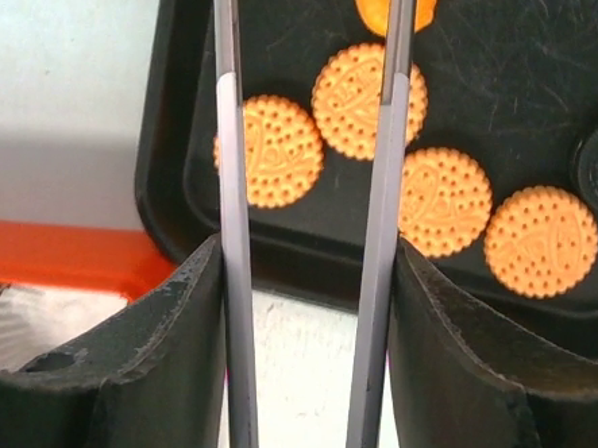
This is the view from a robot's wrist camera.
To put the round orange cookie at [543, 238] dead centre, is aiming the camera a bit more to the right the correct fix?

yes

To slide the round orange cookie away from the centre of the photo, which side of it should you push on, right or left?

left

